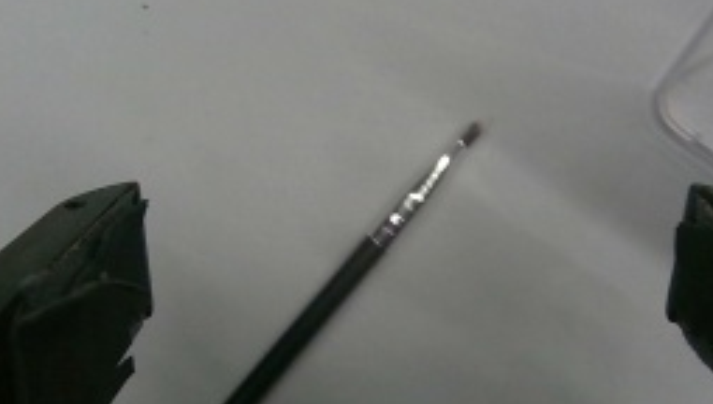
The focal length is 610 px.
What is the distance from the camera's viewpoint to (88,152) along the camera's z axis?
145 millimetres

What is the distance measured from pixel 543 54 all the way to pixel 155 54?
9.3 centimetres

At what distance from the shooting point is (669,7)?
0.476ft

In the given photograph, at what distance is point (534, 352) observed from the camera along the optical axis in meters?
0.137

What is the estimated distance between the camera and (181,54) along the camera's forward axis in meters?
0.147

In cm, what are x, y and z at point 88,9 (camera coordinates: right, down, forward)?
(-6.7, -4.8, 14.9)

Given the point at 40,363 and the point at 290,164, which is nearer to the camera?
the point at 40,363

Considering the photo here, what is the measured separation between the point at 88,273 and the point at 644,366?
4.62 inches

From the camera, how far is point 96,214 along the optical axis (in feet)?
0.261

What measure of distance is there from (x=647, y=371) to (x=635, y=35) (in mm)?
78

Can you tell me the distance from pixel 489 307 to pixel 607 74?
62 mm

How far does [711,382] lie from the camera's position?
0.442 feet

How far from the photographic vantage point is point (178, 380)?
13.8 cm

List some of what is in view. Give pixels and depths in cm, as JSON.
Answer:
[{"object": "thin brush", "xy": [318, 312], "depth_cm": 13.9}]

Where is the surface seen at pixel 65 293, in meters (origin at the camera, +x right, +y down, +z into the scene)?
(-0.032, 0.010, 0.068)

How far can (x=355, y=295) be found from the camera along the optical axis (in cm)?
13.9
